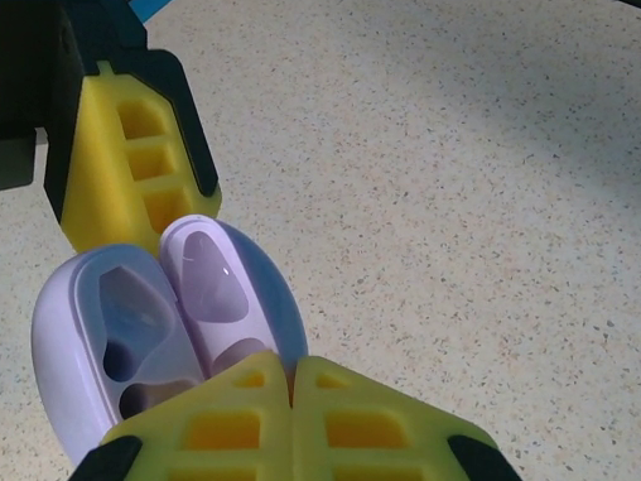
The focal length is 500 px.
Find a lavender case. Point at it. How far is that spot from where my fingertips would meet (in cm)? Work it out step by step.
Where the fingertips would meet: pixel (293, 381), depth ≈ 9.3 cm
Lavender case: pixel (152, 326), depth ≈ 9.3 cm
Forward = object depth − fingertip depth = 9.3 − 9.3 = 0.0 cm
Right of the fingertips ≈ -2.7 cm
Down from the fingertips ≈ -1.1 cm
Distance = √(forward² + right² + down²) = √(0.0² + (-2.7)² + (-1.1)²) = 2.9 cm
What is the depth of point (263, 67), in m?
0.54
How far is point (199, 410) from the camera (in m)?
0.07
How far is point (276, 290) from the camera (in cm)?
9.4
